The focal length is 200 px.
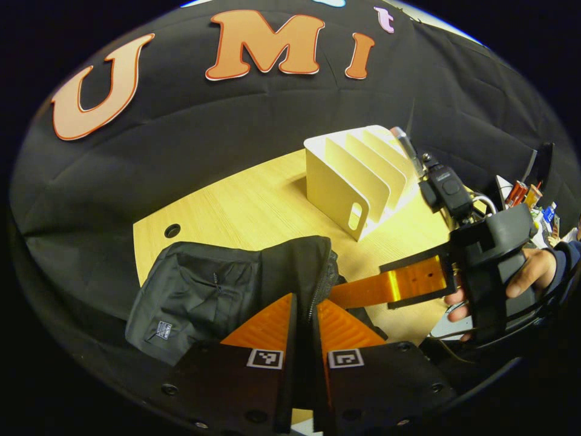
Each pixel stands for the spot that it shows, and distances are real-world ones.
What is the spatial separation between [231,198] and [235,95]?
0.356 meters

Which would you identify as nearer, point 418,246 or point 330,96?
point 418,246

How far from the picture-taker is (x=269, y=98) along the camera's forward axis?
19.18 inches

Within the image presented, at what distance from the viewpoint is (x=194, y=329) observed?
238 mm

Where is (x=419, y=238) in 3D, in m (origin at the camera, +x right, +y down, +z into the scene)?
(0.352, 0.061, 0.441)

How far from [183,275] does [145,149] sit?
383 mm

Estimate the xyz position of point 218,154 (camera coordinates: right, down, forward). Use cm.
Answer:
(-22.6, -22.9, 55.2)

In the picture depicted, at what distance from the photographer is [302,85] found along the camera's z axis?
0.503 m

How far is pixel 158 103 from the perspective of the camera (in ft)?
1.001

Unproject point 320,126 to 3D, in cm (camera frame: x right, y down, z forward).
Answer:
(12.2, -43.3, 71.5)

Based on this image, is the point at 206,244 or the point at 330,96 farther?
the point at 330,96

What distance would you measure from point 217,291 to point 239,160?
500 mm

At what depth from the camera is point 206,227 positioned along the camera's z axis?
0.495m

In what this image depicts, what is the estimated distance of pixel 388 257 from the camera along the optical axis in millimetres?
406

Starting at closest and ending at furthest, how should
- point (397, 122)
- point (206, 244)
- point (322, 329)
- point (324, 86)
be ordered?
point (322, 329) → point (206, 244) → point (324, 86) → point (397, 122)

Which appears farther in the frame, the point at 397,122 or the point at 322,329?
the point at 397,122

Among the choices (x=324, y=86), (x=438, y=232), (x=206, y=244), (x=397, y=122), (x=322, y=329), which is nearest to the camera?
(x=322, y=329)

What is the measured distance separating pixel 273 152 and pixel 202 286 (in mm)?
581

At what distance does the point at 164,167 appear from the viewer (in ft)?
1.508

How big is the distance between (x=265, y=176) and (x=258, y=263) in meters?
0.414

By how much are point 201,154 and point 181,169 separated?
0.259ft

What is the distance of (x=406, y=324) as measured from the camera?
282 mm

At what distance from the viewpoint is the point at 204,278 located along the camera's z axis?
0.309m
